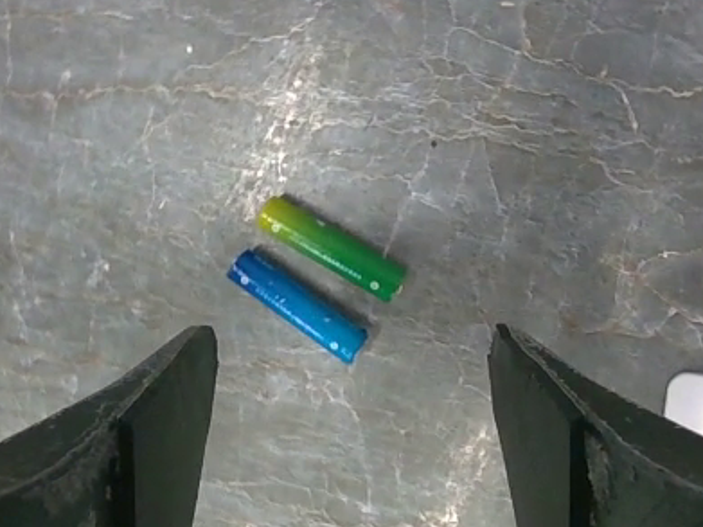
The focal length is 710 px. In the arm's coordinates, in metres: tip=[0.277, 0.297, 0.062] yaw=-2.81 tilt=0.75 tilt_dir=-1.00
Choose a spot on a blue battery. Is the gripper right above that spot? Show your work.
Blue battery: at (258, 274)
Where the gripper would land: (382, 302)
Error right in the picture: about -0.035 m
Error up in the picture: about 0.006 m
Picture right, in the arm's axes = (cos(yaw), sin(yaw)) = (cos(-2.81), sin(-2.81)) = (-0.946, -0.326)
Picture up, in the arm's axes = (-sin(yaw), cos(yaw)) = (0.326, -0.946)
Move = error right * picture right + error up * picture up = -0.035 * (-0.946, -0.326) + 0.006 * (0.326, -0.946) = (0.035, 0.006) m
Target = tip + move = (0.277, 0.297) + (0.035, 0.006) = (0.312, 0.303) m
Distance to move = sqrt(0.035^2 + 0.006^2) = 0.036 m
Lined up (within 0.02 m)? 0.036 >= 0.02, so no
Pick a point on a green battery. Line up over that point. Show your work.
Green battery: at (288, 222)
Where the gripper would land: (382, 302)
Error right in the picture: about -0.025 m
Error up in the picture: about 0.021 m
Picture right, in the arm's axes = (cos(yaw), sin(yaw)) = (cos(-2.81), sin(-2.81)) = (-0.946, -0.326)
Picture up, in the arm's axes = (-sin(yaw), cos(yaw)) = (0.326, -0.946)
Move = error right * picture right + error up * picture up = -0.025 * (-0.946, -0.326) + 0.021 * (0.326, -0.946) = (0.030, -0.012) m
Target = tip + move = (0.277, 0.297) + (0.030, -0.012) = (0.307, 0.285) m
Distance to move = sqrt(0.030^2 + (-0.012)^2) = 0.032 m
Lined up before the move (within 0.02 m)? 0.032 >= 0.02, so no
